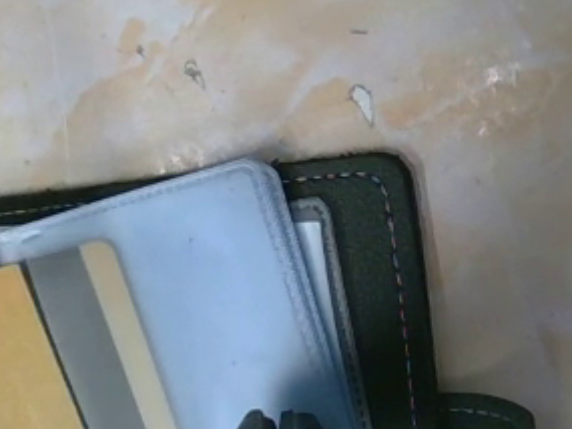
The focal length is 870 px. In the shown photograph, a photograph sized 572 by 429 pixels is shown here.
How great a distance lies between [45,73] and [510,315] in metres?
0.093

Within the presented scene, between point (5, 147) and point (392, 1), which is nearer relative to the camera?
point (392, 1)

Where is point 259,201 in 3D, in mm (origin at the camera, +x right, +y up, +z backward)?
(-4, 2, -142)

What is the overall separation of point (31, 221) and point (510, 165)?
89mm

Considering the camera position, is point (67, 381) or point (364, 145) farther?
point (67, 381)

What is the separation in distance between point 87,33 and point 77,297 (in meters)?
0.047

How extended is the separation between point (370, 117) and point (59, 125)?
60 millimetres

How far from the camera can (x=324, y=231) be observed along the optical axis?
0.139 metres

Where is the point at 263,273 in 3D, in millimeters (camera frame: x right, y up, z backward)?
(-4, -10, -144)

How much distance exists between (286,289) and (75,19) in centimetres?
6.1

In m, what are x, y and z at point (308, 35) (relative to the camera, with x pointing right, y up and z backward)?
(0.004, 0.028, -0.139)

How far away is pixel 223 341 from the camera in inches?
5.92

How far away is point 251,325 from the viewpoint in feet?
0.483

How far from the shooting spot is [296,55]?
0.141 metres

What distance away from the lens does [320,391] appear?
14.4 centimetres

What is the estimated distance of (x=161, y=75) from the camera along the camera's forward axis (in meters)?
0.152

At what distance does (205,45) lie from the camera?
0.147 meters

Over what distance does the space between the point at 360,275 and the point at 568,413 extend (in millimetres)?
40

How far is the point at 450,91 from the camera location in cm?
13.2

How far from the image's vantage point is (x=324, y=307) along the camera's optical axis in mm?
141
